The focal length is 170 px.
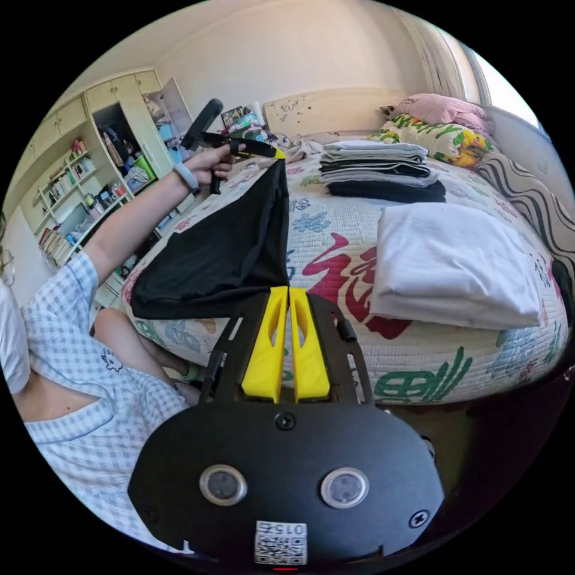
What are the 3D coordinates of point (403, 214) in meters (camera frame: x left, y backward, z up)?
(-0.165, -0.189, 0.106)

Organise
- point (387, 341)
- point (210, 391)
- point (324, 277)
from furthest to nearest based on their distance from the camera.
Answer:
1. point (324, 277)
2. point (387, 341)
3. point (210, 391)

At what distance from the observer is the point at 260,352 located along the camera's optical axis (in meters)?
0.07

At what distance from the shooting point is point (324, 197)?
41.3cm

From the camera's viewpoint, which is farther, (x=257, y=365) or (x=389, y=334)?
(x=389, y=334)

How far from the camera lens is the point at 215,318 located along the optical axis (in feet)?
0.92

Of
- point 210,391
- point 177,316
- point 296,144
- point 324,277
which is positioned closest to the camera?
point 210,391

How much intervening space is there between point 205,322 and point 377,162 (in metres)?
0.53

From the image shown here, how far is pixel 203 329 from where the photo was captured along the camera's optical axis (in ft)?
0.96

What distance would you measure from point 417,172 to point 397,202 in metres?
0.10

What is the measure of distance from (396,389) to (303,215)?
393 millimetres

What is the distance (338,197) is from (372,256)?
0.23 meters

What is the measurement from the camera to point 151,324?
1.232 feet

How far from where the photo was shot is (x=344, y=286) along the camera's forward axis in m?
0.24

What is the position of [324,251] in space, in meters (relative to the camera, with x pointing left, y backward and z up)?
(-0.066, -0.287, 0.068)

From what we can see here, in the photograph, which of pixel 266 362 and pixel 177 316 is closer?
pixel 266 362

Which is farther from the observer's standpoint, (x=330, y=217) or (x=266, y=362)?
(x=330, y=217)

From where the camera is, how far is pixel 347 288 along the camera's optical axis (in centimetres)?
23.6

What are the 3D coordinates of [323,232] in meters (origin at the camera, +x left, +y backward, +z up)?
(-0.073, -0.317, 0.114)

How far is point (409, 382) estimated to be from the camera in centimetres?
18.1

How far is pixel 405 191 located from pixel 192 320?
0.56 meters

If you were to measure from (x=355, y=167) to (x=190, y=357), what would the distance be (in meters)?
0.64

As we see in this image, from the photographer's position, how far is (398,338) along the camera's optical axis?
18.5cm
